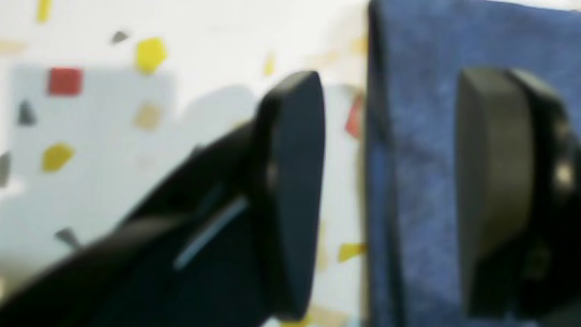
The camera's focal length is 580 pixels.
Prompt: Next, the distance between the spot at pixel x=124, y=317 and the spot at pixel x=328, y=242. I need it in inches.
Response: 4.1

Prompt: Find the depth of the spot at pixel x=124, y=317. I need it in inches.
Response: 2.8

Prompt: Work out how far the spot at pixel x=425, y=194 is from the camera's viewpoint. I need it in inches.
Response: 6.8

